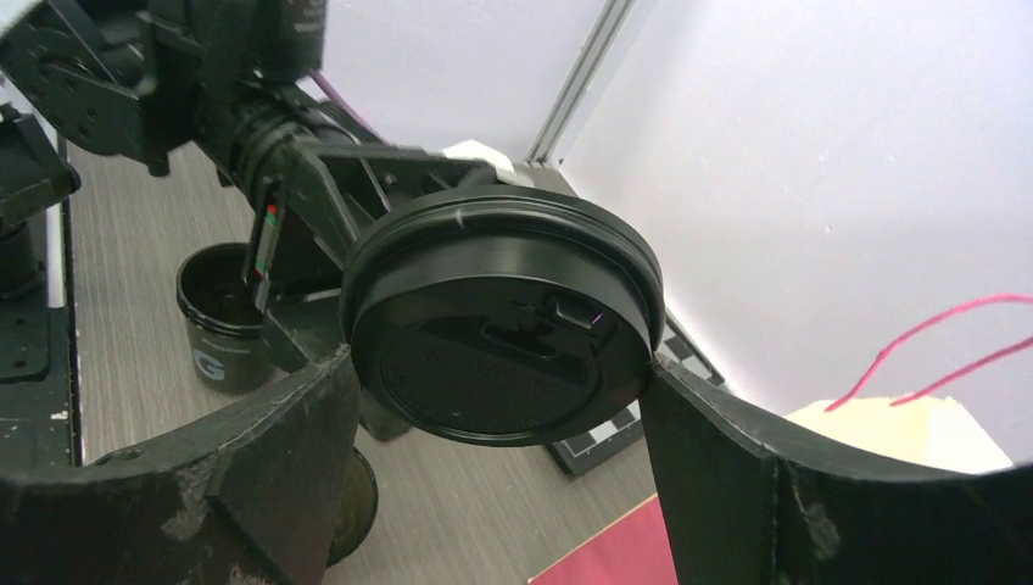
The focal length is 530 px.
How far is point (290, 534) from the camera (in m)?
0.100
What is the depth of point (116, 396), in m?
0.397
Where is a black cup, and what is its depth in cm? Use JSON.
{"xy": [234, 368], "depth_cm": 40.2}
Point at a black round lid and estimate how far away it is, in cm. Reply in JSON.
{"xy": [503, 295], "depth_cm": 11.5}
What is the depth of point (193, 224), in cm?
54.2
